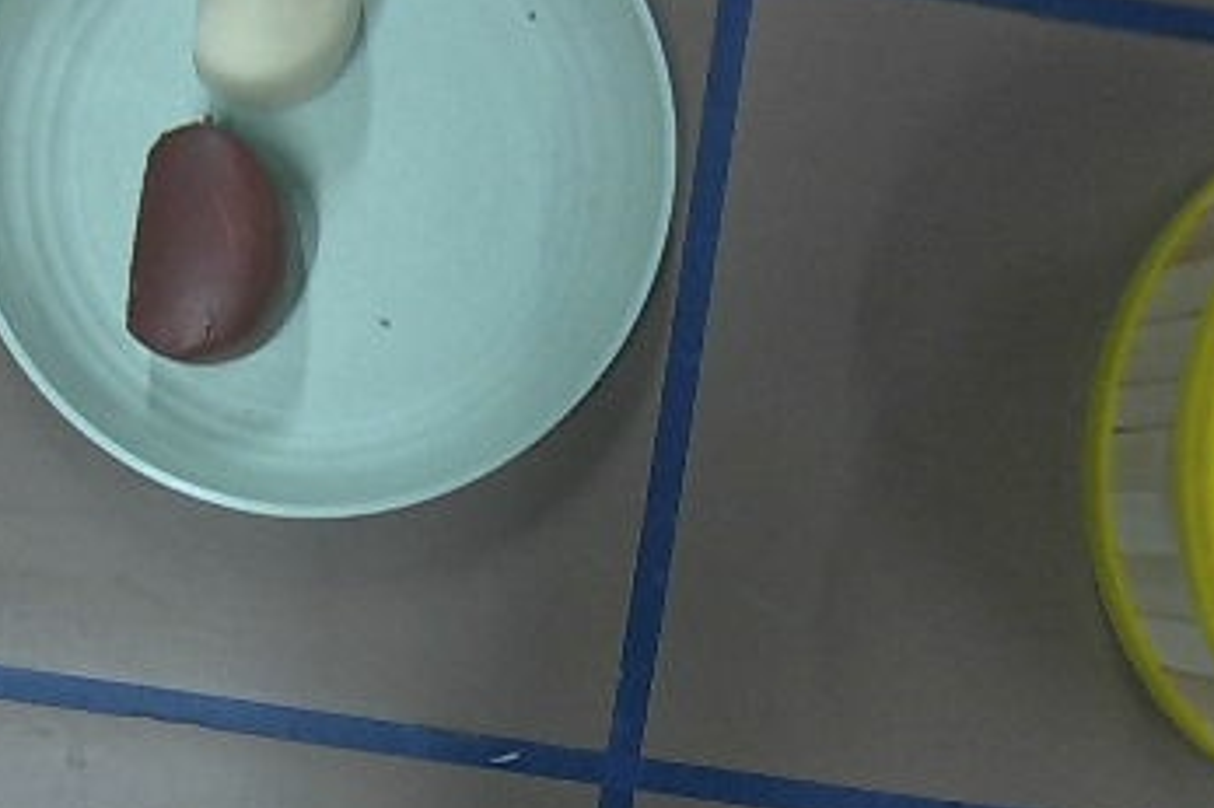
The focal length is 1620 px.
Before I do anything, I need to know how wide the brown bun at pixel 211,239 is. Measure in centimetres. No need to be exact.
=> around 4 cm
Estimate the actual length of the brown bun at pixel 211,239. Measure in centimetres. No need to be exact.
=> around 6 cm
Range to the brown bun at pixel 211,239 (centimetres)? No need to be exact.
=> around 43 cm
